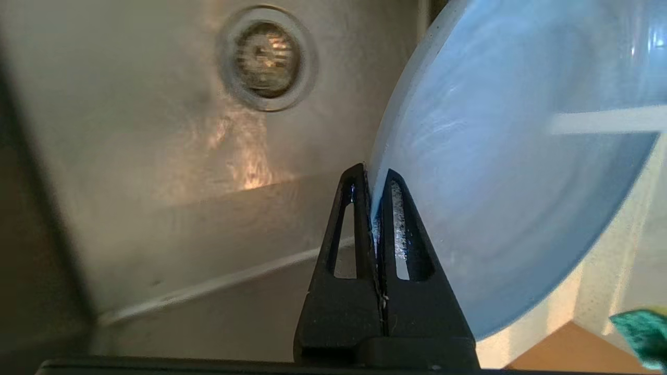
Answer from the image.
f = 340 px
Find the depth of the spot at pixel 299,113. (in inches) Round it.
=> The camera is 17in from the spot at pixel 299,113.
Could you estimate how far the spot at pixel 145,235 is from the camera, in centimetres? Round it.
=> Roughly 38cm.
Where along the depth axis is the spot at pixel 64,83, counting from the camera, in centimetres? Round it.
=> The camera is 30cm from the spot at pixel 64,83.
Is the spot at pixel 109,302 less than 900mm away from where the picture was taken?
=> yes
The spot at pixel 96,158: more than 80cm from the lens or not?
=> no
